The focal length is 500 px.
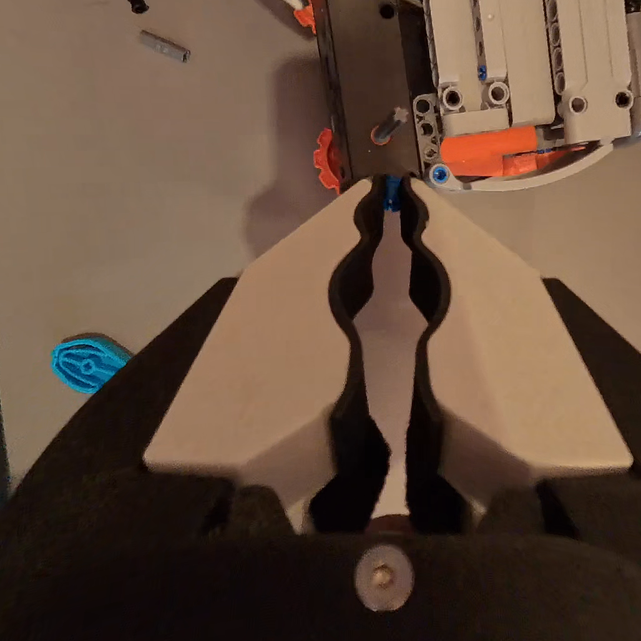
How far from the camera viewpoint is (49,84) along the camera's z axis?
25.9 cm

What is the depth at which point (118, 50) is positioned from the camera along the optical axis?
9.91 inches

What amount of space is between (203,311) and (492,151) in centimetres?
11.7

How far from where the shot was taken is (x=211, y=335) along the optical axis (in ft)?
0.285

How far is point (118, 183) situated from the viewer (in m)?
0.266

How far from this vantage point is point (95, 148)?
0.264m

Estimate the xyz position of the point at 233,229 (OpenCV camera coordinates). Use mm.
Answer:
(-43, -51, 265)

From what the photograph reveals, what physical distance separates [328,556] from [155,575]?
0.017m

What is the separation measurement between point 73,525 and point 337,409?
0.107 ft

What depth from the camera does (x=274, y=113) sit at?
25.0 cm

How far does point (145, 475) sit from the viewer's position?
7.1cm

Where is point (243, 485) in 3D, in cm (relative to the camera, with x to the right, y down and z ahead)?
(-0.9, 1.9, 6.9)

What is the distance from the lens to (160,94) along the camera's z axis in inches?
10.01

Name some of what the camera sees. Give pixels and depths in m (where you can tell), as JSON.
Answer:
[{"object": "half-built brick vehicle", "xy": [492, 20], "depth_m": 0.145}, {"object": "small blue pin", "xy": [391, 194]}]
